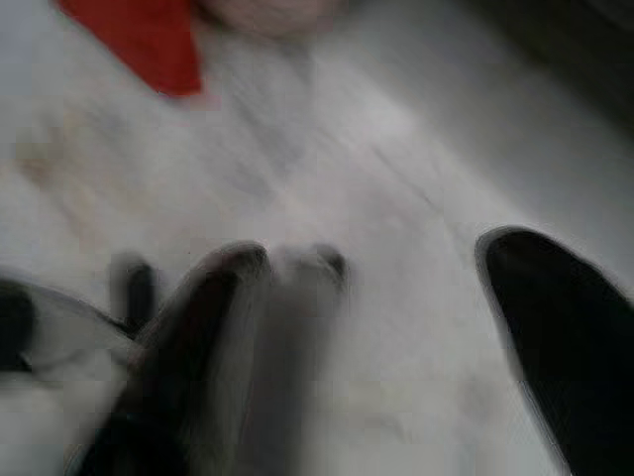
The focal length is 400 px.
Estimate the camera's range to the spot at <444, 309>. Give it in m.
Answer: 0.596
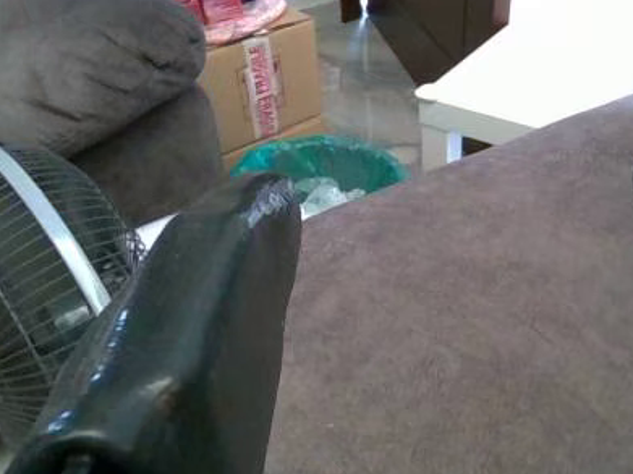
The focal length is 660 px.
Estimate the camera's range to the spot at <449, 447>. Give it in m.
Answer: 0.284
